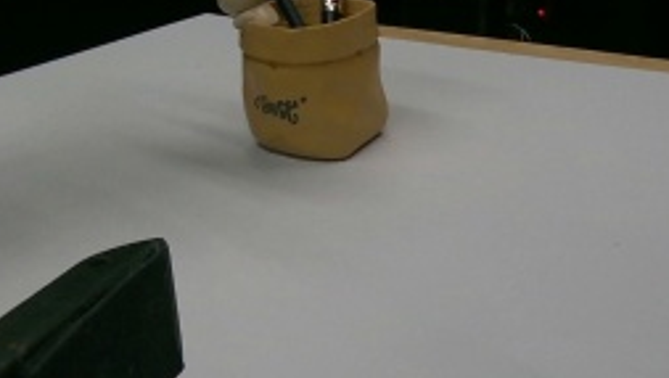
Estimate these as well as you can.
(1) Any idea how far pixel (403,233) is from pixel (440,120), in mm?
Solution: 130
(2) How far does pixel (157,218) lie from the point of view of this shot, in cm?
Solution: 30.5
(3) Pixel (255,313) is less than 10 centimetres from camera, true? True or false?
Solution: false
